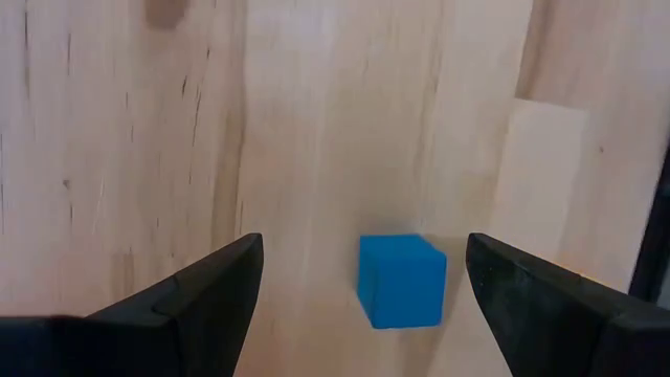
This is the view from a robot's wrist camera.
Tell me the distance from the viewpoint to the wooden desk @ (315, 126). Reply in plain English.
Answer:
The camera is 14.6 cm from the wooden desk @ (315, 126).
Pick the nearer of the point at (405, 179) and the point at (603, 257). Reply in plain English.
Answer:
The point at (405, 179) is nearer.
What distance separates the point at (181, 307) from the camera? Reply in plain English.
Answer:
The point at (181, 307) sits about 6.1 cm away.
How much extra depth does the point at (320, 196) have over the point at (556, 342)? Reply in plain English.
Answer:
8.3 cm more distance.
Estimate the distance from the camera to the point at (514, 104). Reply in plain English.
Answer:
Estimated at 16.0 cm.
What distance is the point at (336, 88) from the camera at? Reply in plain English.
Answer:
14.5 cm or so.
